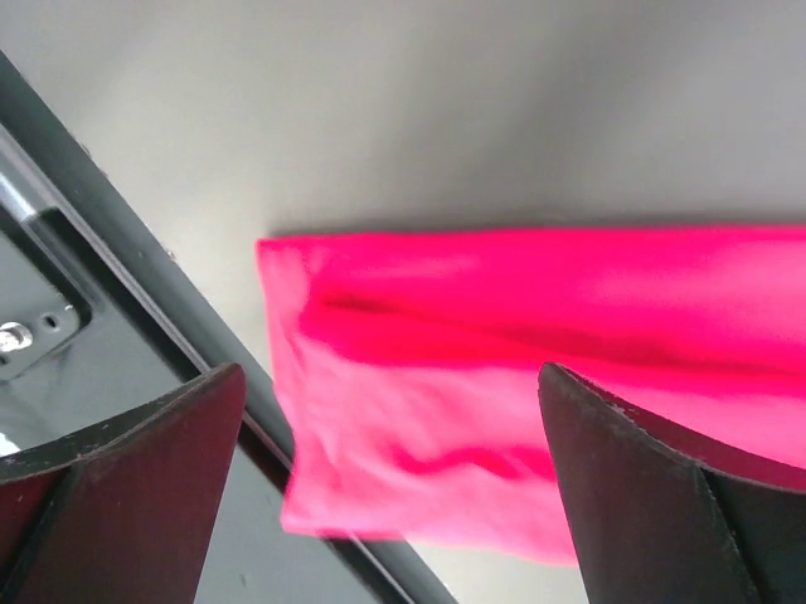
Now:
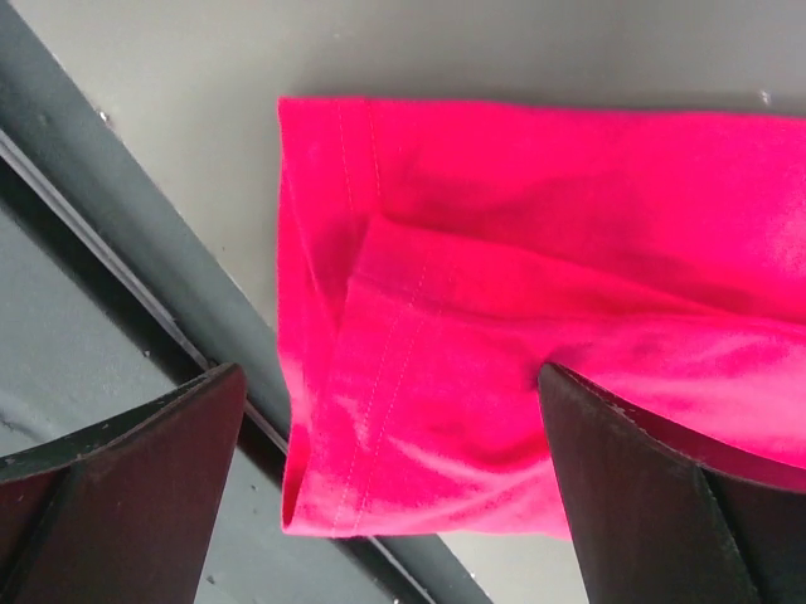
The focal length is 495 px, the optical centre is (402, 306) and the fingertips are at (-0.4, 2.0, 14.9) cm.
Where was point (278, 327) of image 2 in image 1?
[274, 377]
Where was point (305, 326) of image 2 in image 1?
[289, 376]
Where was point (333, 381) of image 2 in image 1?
[307, 413]
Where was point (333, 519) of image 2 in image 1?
[311, 512]
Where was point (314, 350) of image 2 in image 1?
[296, 392]
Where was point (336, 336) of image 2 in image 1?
[306, 380]
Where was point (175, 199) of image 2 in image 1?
[211, 299]
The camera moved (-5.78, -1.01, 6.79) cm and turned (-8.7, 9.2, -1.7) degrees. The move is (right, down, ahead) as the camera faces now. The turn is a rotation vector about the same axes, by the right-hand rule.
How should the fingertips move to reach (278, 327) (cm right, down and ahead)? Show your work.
Same point in image 1: (274, 377)
Lens distortion: small
Without the rotation = (274, 377) rotated by (8.7, -9.2, 1.7) degrees = (185, 298)
Parallax in x = 185 - 278 = -93 px
Pixels from centre = 185 - 402 = -217 px
Depth = (focal length * move right - pixels from centre * move ahead) / parallax = (495 * (-5.78) - (-217) * 6.79) / (-93) = (-2861.1 - (-1473.43)) / (-93) = -1387.67 / (-93) = 14.9 cm
Right of the camera = (x - centre x) * depth / focal length = (278 - 402) * 14.9 / 495 = -3.7 cm
Down from the camera = (y - centre y) * depth / focal length = (327 - 306) * 14.9 / 495 = 0.6 cm
Offset = (right, down, depth) - fingertips = (-3.7, 0.6, 14.9) - (-0.4, 2.0, 14.9) = (-3.3, -1.4, 0.0) cm
Between the fingers? maybe
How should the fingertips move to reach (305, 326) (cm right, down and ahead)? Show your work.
Same point in image 1: (289, 376)
Lens distortion: small
Without the rotation = (289, 376) rotated by (8.7, -9.2, 1.7) degrees = (202, 297)
Parallax in x = 202 - 305 = -103 px
Pixels from centre = 202 - 402 = -200 px
Depth = (focal length * move right - pixels from centre * move ahead) / parallax = (495 * (-5.78) - (-200) * 6.79) / (-103) = (-2861.1 - (-1358)) / (-103) = -1503.1 / (-103) = 14.6 cm
Right of the camera = (x - centre x) * depth / focal length = (305 - 402) * 14.6 / 495 = -2.9 cm
Down from the camera = (y - centre y) * depth / focal length = (326 - 306) * 14.6 / 495 = 0.6 cm
Offset = (right, down, depth) - fingertips = (-2.9, 0.6, 14.6) - (-0.4, 2.0, 14.9) = (-2.5, -1.4, -0.3) cm
Between the fingers? maybe
